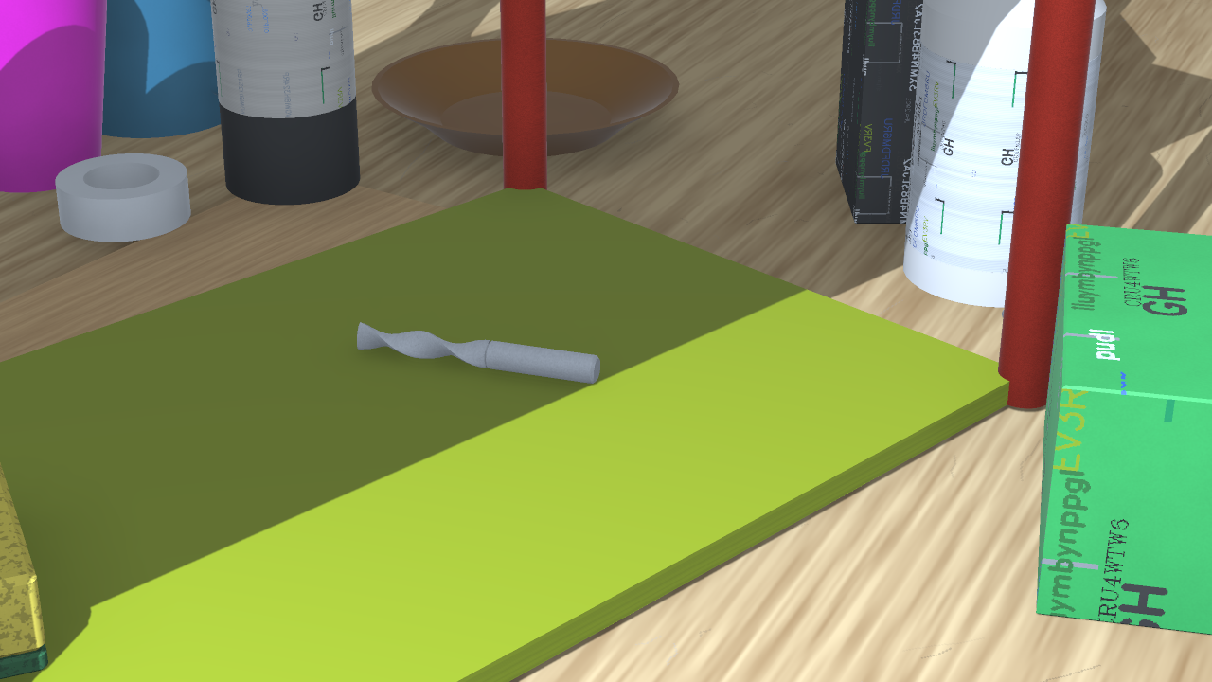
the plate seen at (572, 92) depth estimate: 101.1cm
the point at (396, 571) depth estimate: 59.2cm
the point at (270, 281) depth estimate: 78.0cm
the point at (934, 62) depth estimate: 76.8cm
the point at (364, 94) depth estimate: 102.1cm
